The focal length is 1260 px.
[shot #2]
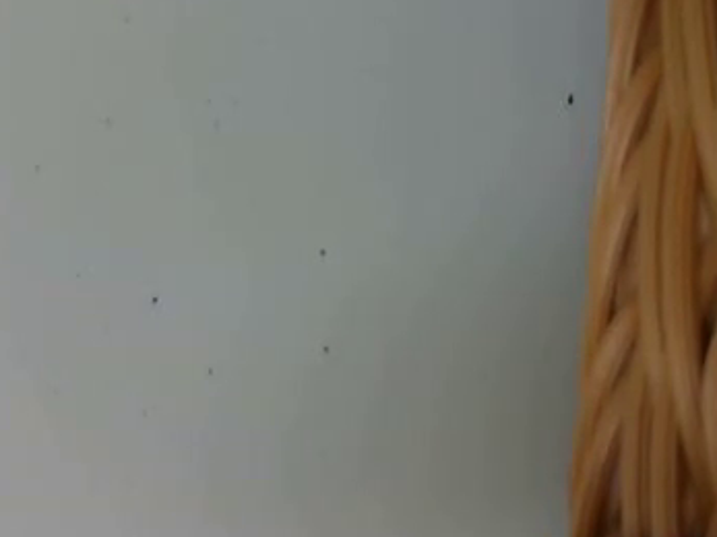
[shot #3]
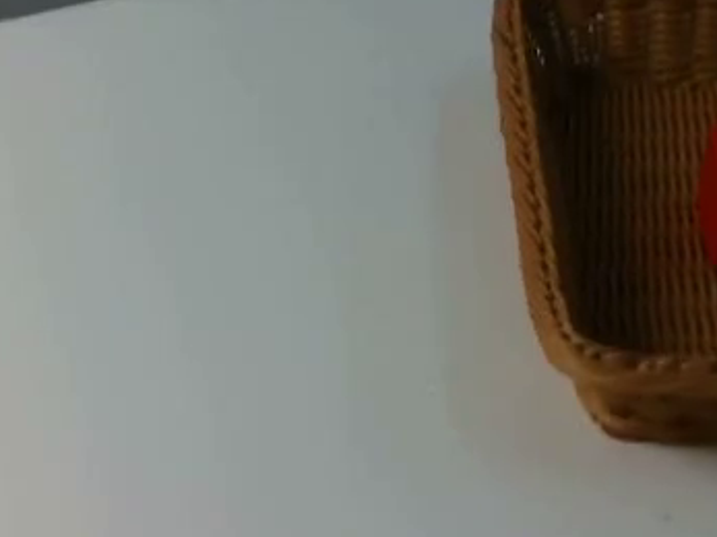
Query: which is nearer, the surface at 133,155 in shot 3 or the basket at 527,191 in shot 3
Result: The basket at 527,191 in shot 3
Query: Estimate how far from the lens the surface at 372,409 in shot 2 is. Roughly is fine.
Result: 20 centimeters
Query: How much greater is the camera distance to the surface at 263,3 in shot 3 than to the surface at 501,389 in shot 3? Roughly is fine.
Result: 24 centimeters
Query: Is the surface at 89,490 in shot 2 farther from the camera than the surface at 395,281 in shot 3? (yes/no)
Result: No
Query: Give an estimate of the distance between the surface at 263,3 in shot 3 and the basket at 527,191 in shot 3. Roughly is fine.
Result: 30 centimeters
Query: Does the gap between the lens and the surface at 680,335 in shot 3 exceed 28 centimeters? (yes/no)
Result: Yes
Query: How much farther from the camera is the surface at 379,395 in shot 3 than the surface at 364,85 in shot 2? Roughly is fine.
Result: 36 centimeters
